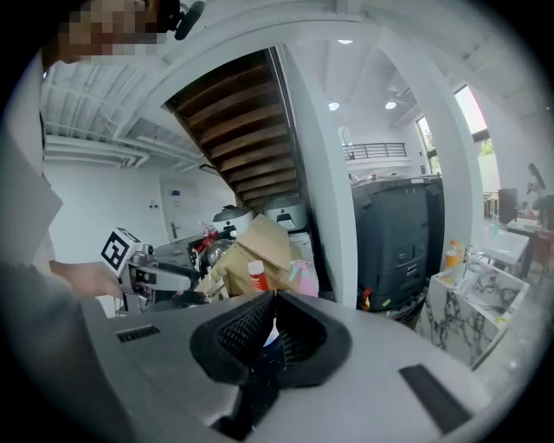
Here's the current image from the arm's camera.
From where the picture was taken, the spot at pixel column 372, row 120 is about 136.8 inches away.
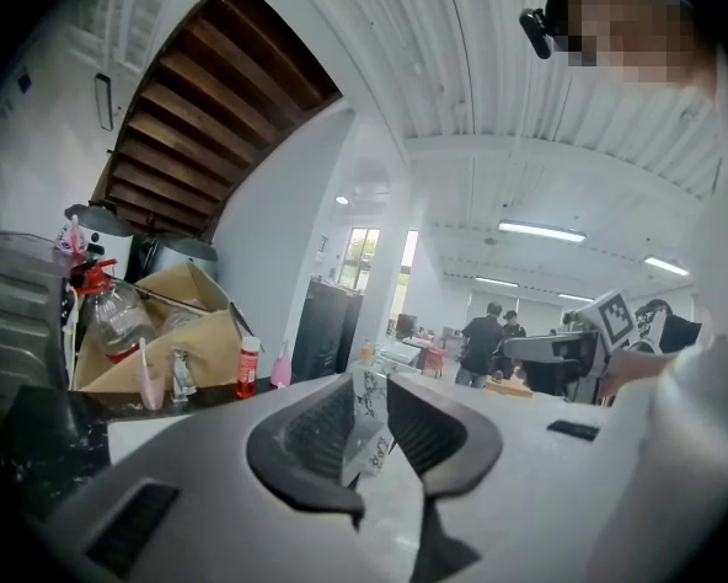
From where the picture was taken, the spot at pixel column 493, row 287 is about 204.2 inches away.
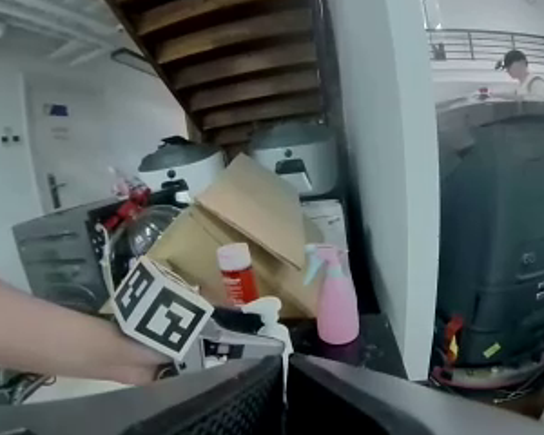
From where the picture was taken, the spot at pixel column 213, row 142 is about 106.0 inches away.
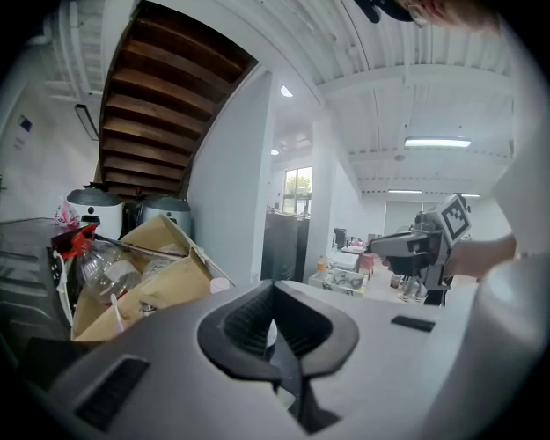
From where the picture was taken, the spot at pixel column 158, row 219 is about 24.8 inches away.
